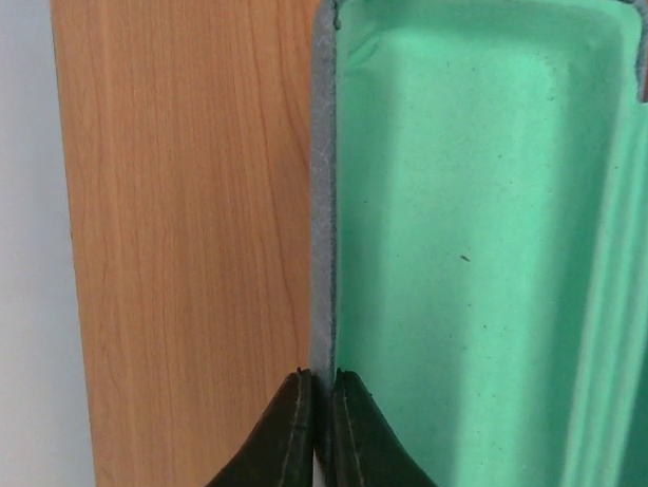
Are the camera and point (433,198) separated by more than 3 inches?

Yes.

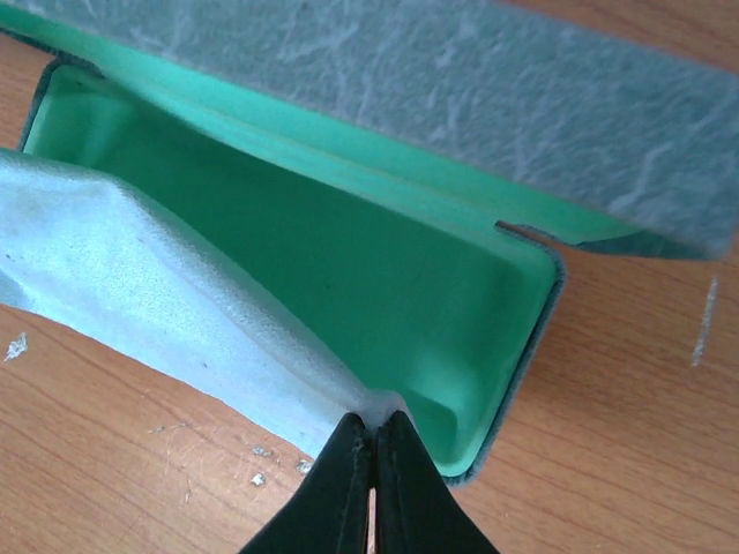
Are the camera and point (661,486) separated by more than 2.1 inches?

Yes.

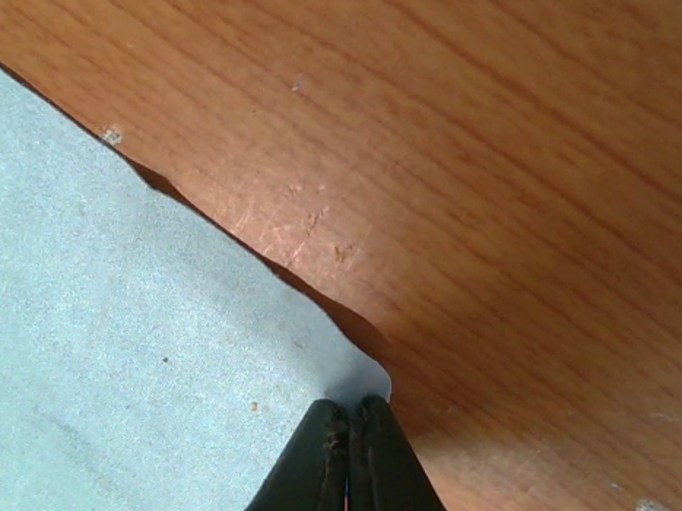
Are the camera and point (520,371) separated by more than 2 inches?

Yes.

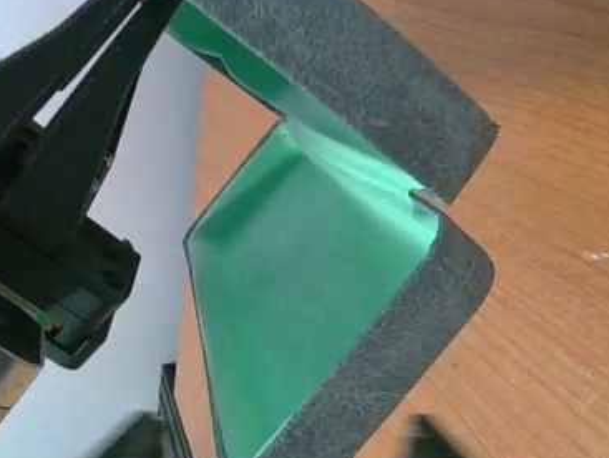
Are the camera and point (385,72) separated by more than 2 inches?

Yes.

